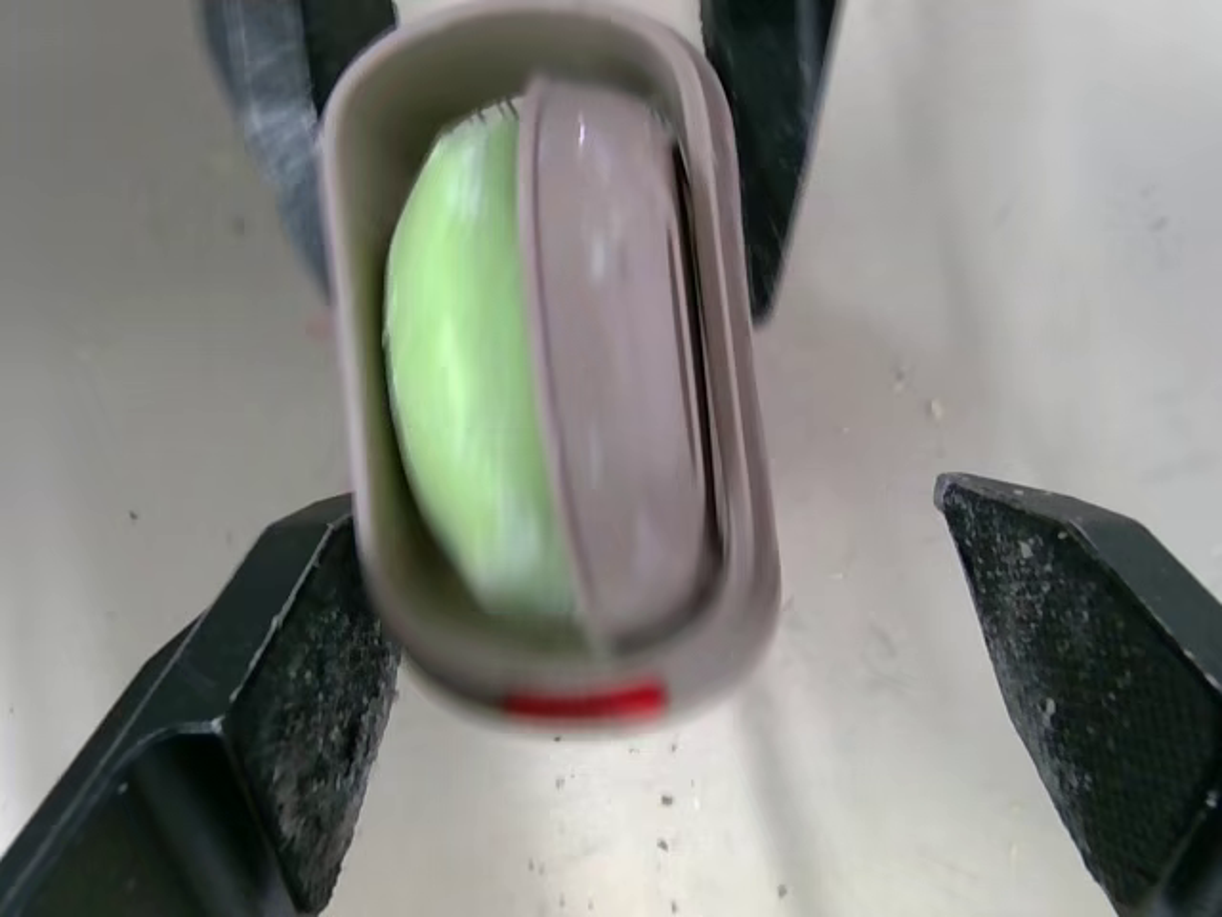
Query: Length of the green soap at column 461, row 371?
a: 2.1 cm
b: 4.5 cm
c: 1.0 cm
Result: b: 4.5 cm
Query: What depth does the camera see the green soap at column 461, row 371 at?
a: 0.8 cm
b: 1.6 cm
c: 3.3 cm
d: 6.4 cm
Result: d: 6.4 cm
